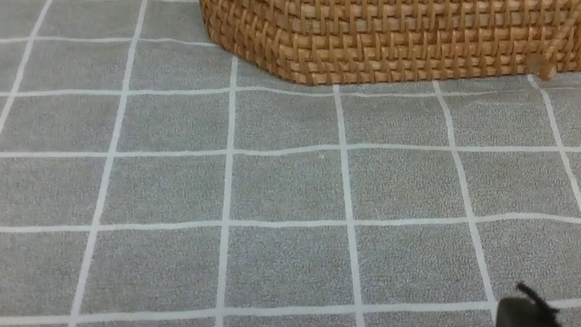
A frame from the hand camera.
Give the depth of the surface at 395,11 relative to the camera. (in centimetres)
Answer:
30.5 cm
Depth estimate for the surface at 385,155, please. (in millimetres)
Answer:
295 mm
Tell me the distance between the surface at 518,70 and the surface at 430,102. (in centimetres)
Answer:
5.0 cm
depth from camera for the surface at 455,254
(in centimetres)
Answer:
25.8 cm
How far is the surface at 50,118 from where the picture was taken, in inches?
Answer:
12.3 in
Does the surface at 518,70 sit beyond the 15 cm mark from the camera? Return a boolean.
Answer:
true
